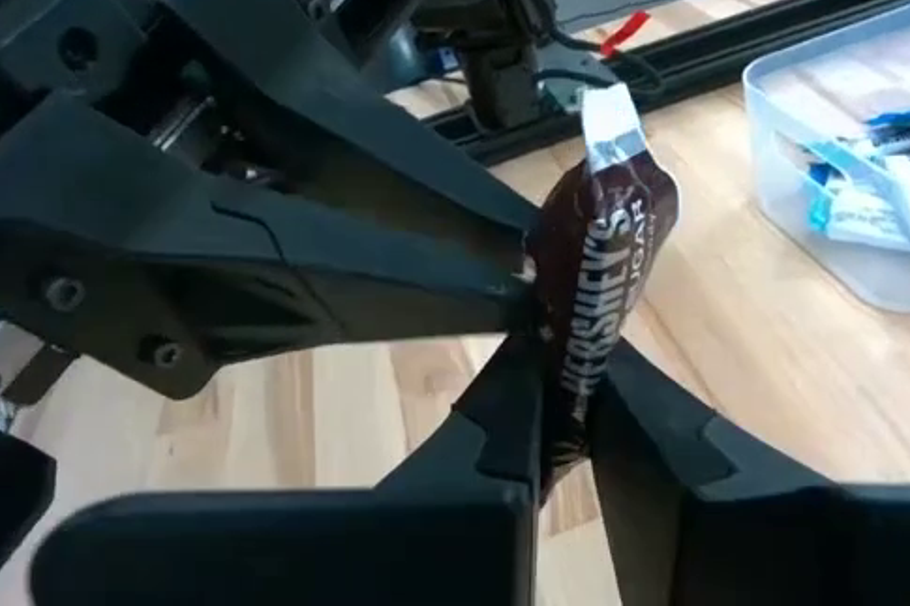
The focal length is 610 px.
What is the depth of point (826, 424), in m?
0.253
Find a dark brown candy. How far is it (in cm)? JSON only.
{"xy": [610, 209], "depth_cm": 7.7}
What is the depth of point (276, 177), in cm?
12.1
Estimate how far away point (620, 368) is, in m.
0.090
